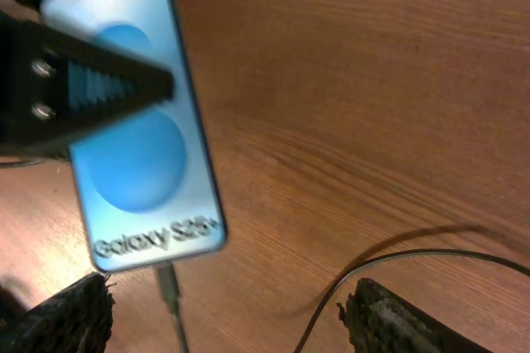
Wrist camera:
Operator: State the distance between the gripper fingertips and the phone. Report lengths in centimeters.
Robot: Around 7.6 cm to the phone.
